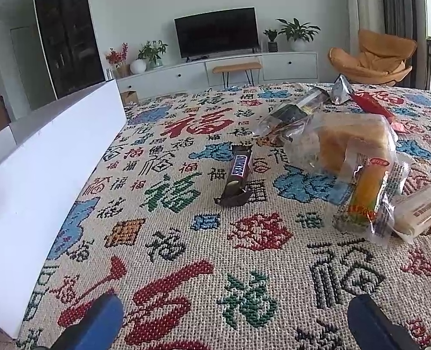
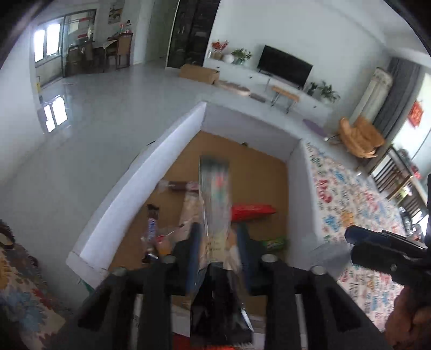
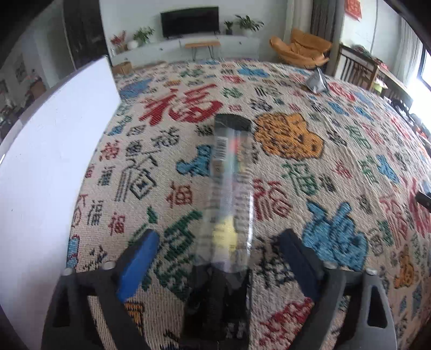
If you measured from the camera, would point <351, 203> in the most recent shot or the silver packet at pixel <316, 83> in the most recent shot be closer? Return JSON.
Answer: {"estimate": "point <351, 203> in the most recent shot"}
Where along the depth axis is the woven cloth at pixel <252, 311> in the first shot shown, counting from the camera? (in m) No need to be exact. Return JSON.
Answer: {"estimate_m": 0.14}
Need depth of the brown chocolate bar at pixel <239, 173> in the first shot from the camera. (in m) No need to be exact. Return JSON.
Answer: {"estimate_m": 0.25}
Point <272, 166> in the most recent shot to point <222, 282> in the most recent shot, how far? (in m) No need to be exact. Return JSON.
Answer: {"estimate_m": 0.11}
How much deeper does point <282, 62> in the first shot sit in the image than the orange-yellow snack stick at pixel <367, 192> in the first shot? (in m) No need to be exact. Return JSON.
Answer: {"estimate_m": 2.43}
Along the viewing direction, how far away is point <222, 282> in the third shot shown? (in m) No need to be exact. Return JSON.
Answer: {"estimate_m": 0.09}
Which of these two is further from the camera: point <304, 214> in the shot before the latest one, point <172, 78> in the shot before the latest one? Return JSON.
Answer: {"estimate": "point <172, 78> in the shot before the latest one"}
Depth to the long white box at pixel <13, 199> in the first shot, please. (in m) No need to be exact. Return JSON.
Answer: {"estimate_m": 0.18}
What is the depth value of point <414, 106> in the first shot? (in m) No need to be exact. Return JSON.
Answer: {"estimate_m": 0.44}
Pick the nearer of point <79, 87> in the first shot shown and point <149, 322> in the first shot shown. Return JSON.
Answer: {"estimate": "point <149, 322> in the first shot shown"}
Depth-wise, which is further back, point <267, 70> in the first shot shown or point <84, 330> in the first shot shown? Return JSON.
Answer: {"estimate": "point <267, 70> in the first shot shown"}
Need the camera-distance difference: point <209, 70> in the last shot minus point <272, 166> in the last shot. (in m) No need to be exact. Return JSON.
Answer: {"estimate_m": 0.16}
